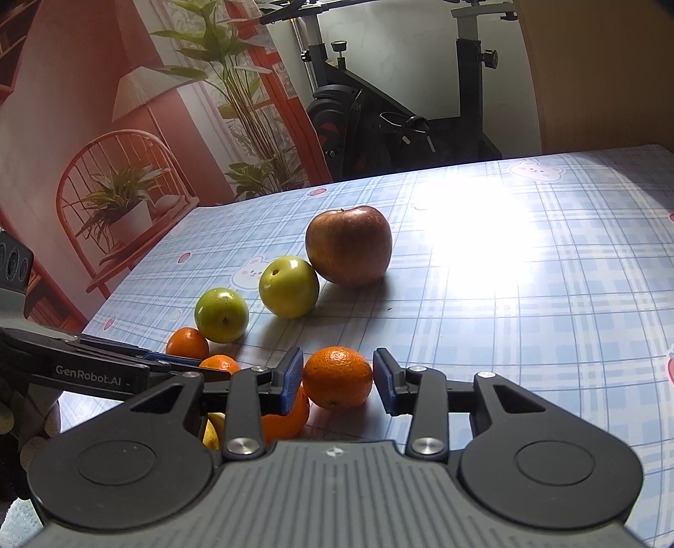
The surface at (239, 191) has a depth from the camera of 101.4 cm.
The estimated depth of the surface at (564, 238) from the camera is 19.6 cm.
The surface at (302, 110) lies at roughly 104.3 cm from the camera.
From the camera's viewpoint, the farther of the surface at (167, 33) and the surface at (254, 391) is the surface at (167, 33).
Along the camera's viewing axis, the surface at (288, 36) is 115.3 cm out.
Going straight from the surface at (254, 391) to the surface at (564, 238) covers 24.0 cm.
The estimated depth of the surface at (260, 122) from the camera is 97.4 cm.
